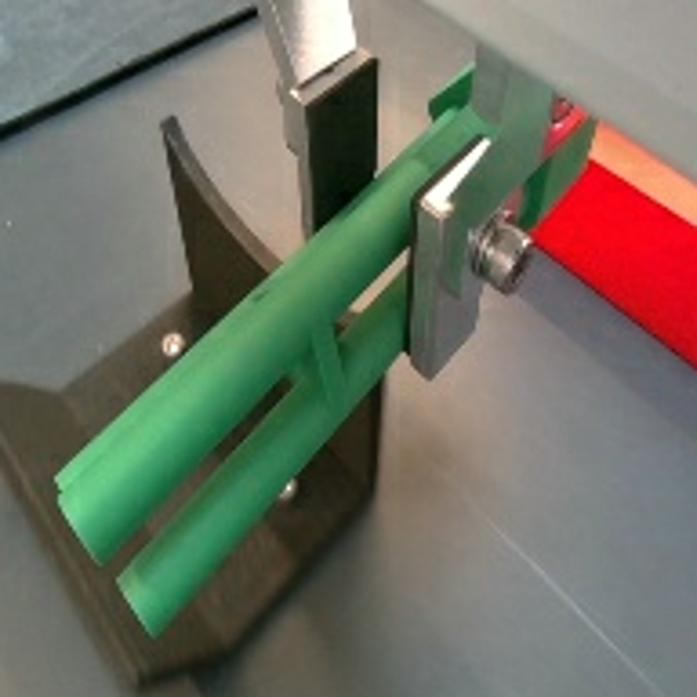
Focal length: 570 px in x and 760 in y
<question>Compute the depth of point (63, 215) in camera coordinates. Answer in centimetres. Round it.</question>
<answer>about 32 centimetres</answer>
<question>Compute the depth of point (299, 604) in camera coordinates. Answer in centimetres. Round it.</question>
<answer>about 21 centimetres</answer>
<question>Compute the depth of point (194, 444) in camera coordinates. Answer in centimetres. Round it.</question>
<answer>about 11 centimetres</answer>
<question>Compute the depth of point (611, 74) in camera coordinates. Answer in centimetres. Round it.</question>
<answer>about 7 centimetres</answer>
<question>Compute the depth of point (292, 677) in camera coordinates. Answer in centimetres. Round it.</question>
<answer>about 19 centimetres</answer>
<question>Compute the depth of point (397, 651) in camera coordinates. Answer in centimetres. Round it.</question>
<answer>about 20 centimetres</answer>
